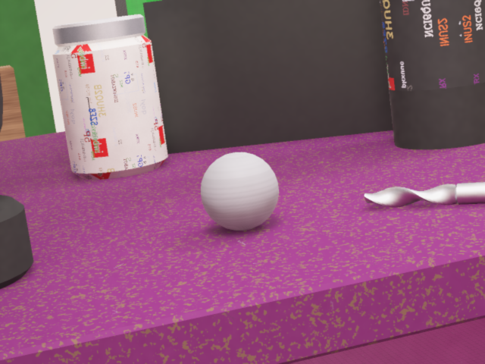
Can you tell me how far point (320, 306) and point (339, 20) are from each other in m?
0.391

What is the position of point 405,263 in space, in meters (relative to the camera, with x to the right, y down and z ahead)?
(0.068, 0.034, 0.412)

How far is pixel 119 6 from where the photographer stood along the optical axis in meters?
5.829

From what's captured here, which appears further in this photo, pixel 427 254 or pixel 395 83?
pixel 395 83

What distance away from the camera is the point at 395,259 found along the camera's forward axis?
419 mm

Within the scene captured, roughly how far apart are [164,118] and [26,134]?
2.865 meters

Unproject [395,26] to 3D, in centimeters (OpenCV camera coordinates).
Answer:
(10.1, -10.3, 65.6)

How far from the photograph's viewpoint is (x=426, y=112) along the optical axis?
2.145 ft

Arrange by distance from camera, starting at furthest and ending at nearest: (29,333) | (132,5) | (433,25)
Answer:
(132,5), (433,25), (29,333)

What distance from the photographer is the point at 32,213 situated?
0.621 metres

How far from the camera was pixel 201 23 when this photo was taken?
76.2 centimetres

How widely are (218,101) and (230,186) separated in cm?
29.6

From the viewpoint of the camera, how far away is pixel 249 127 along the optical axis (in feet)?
2.539

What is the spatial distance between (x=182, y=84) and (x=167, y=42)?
35mm

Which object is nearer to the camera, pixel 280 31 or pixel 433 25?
pixel 433 25

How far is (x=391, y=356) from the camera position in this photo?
279.8cm

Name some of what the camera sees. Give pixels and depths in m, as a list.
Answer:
- ball [239, 191]: 0.484 m

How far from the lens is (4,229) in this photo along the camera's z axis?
452mm
